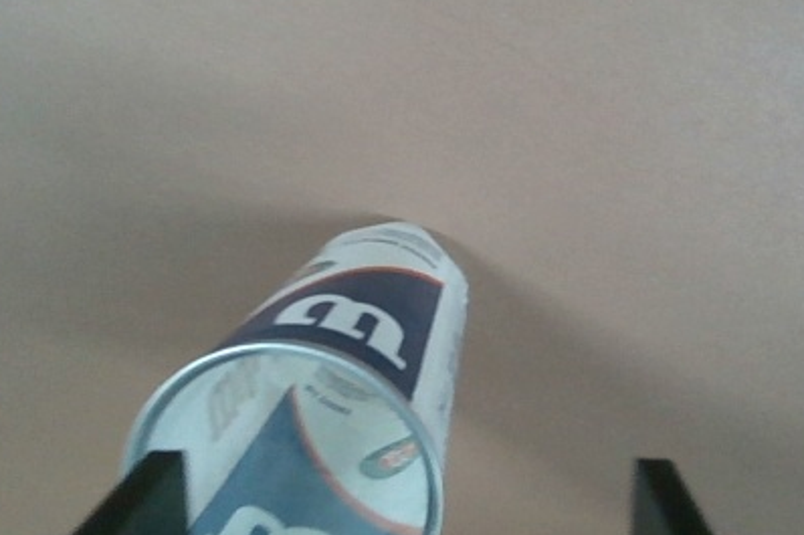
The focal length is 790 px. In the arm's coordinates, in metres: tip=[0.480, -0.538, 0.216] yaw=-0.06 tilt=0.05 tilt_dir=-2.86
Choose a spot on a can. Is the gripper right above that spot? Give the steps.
Can: pixel (366, 366)
Where the gripper would land: (424, 447)
Offset right in the image ≈ -0.015 m
Offset up in the image ≈ 0.019 m
Image right, in the arm's axes = (cos(yaw), sin(yaw)) = (cos(-0.06), sin(-0.06)) = (0.998, -0.060)
Image up, in the arm's axes = (-sin(yaw), cos(yaw)) = (0.060, 0.998)
Move = offset right * image right + offset up * image up = -0.015 * (0.998, -0.060) + 0.019 * (0.060, 0.998) = (-0.014, 0.020) m
Target = tip + move = (0.480, -0.538) + (-0.014, 0.020) = (0.466, -0.518) m
Distance to move = sqrt((-0.014)^2 + 0.020^2) = 0.024 m
Lined up (within 0.02 m)? 0.024 >= 0.02, so no
